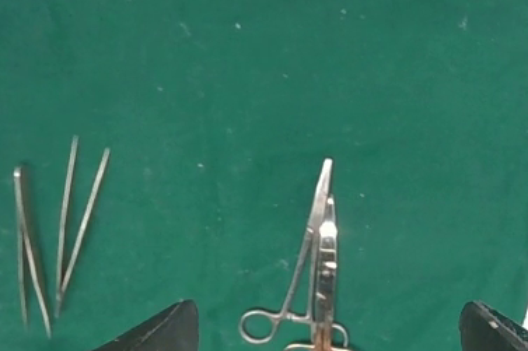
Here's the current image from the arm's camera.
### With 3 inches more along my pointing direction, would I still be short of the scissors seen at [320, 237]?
Yes.

